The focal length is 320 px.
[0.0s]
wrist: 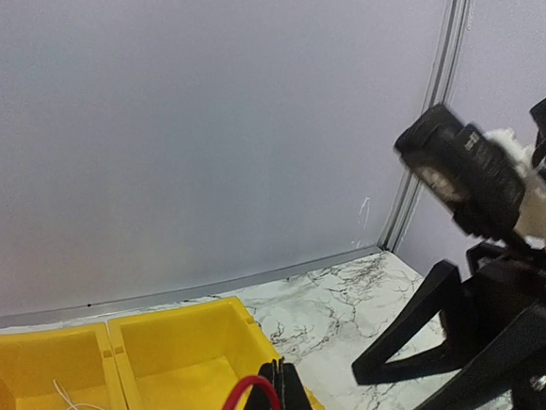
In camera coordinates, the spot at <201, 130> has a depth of 324 mm.
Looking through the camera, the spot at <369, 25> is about 371 mm away.
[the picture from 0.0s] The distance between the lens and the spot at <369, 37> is 380 mm.
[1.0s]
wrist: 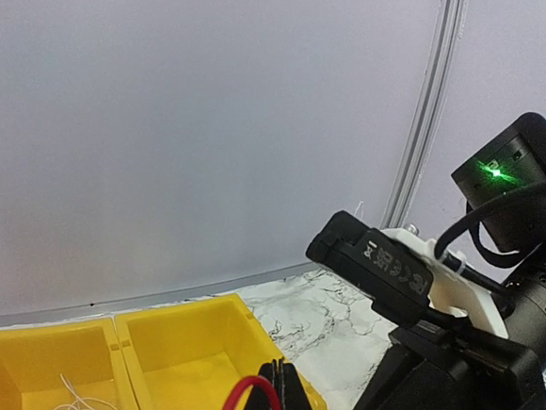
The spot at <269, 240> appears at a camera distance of 466 mm.
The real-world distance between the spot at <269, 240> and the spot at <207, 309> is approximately 204 mm.
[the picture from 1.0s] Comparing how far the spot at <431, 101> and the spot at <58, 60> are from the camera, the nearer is the spot at <58, 60>.
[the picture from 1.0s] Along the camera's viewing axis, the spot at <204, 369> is 288 mm out.
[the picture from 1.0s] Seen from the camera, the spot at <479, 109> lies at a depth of 451 mm.
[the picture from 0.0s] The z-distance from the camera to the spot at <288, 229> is 457 mm.
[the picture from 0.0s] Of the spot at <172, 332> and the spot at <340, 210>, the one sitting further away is the spot at <340, 210>.
